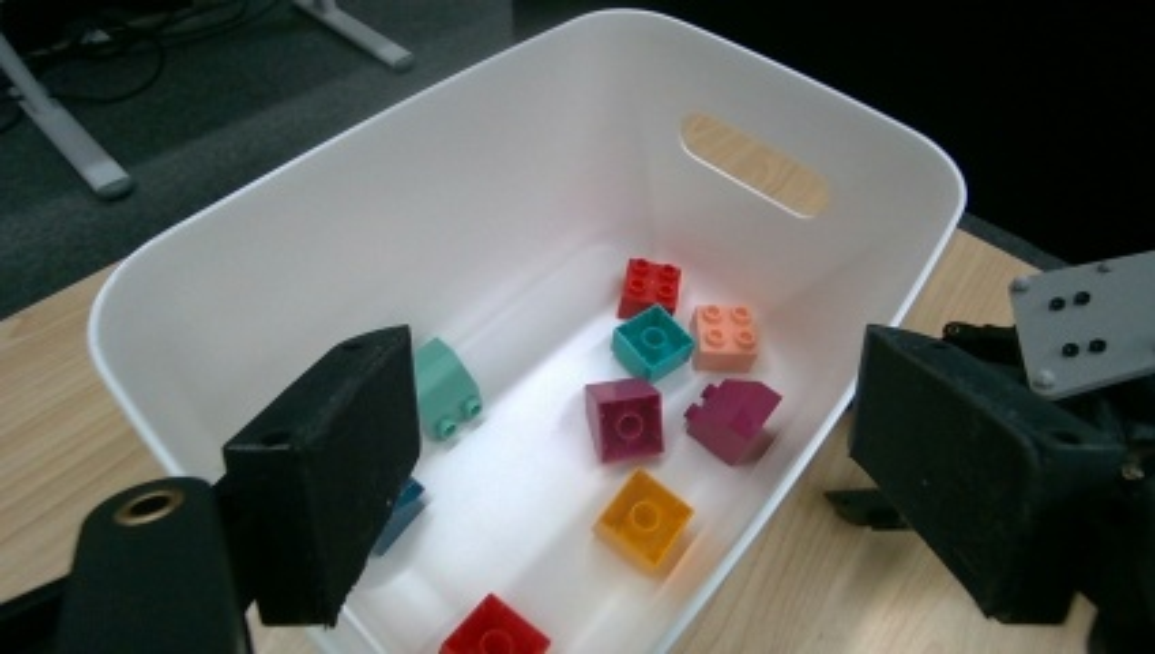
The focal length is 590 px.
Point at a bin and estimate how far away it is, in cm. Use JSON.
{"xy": [875, 178], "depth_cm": 24.9}
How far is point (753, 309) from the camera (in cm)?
33.9
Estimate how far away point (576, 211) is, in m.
0.35
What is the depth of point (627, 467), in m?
0.30
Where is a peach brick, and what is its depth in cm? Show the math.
Pixel: (728, 333)
Edge pixels: (695, 339), (758, 339)
Span in pixels = 758 - 695 = 63 px
Physical span ≈ 3.4 cm
Depth = focal length × physical span / span in pixels = 590 × 3.4 / 63 = 31.8 cm
